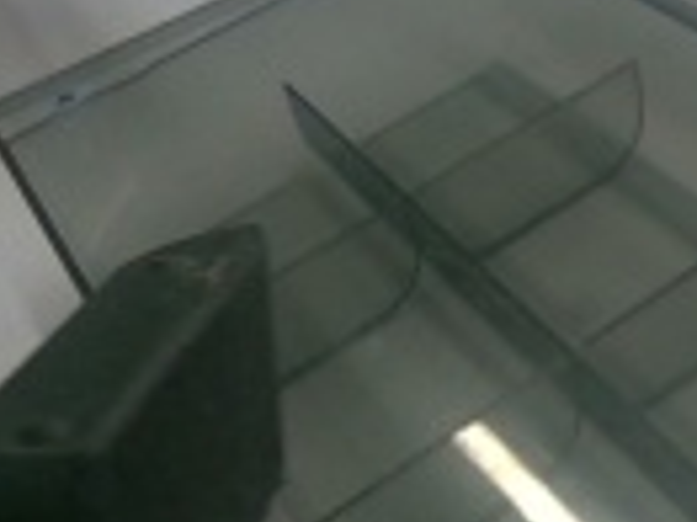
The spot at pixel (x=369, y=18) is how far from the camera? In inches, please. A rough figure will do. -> about 11 in
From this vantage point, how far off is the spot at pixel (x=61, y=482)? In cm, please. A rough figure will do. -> about 7 cm
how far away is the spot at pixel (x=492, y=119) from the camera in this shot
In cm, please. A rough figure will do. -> about 29 cm
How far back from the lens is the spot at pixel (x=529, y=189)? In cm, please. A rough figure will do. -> about 27 cm
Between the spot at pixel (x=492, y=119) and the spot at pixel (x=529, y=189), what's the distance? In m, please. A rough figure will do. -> about 0.03 m
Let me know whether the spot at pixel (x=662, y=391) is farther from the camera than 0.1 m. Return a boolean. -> true
